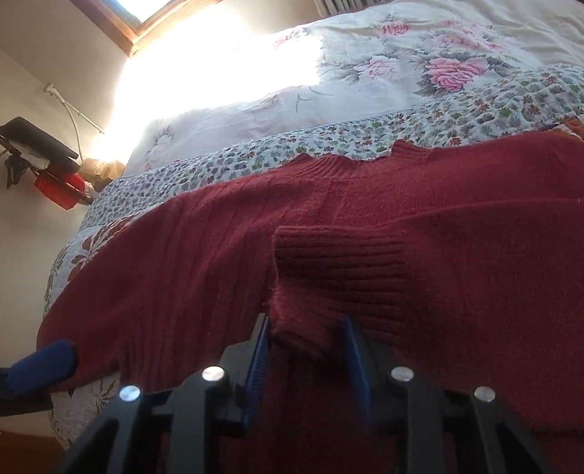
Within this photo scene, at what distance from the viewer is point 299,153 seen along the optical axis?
0.339 metres

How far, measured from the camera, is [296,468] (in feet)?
0.359

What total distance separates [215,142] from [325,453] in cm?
78.7

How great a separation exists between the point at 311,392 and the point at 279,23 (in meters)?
1.863

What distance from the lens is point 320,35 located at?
74.2 centimetres

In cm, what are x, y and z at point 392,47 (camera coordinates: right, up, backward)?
(25.9, 51.6, -58.8)

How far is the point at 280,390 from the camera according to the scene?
132mm

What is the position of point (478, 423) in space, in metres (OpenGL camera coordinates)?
(0.046, -0.046, -0.046)

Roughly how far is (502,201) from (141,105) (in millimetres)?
2551

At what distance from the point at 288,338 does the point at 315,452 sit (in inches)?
2.77

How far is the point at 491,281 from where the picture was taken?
0.116 metres

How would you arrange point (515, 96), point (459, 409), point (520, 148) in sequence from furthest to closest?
point (515, 96) > point (520, 148) > point (459, 409)

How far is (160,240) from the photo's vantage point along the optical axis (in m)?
0.267

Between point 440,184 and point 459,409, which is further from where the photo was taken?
point 440,184

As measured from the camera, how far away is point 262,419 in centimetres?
12.9

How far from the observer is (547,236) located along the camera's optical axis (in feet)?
0.356

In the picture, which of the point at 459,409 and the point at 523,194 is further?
the point at 523,194

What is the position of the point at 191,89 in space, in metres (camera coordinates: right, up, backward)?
(-0.492, 0.714, -1.157)

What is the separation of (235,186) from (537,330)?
265 millimetres

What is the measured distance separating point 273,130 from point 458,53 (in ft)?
1.607

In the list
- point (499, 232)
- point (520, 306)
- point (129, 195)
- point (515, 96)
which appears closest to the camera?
point (520, 306)

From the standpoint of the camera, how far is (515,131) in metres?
0.193
